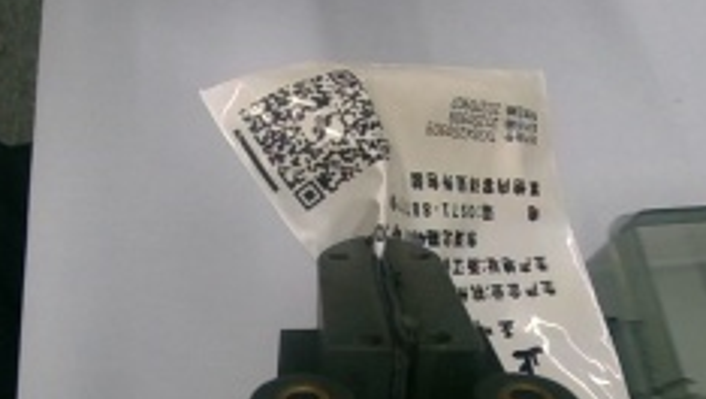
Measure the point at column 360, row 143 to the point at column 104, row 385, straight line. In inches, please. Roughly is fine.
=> Roughly 5 inches in a straight line.
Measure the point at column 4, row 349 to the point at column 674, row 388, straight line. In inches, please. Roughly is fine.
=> Roughly 8 inches in a straight line.
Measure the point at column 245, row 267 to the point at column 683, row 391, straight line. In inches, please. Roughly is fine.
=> Roughly 5 inches in a straight line.
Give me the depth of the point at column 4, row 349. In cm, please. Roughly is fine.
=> 23 centimeters.
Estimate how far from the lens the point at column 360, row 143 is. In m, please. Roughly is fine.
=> About 0.11 meters from the camera.
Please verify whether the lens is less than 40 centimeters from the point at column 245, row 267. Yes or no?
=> Yes.
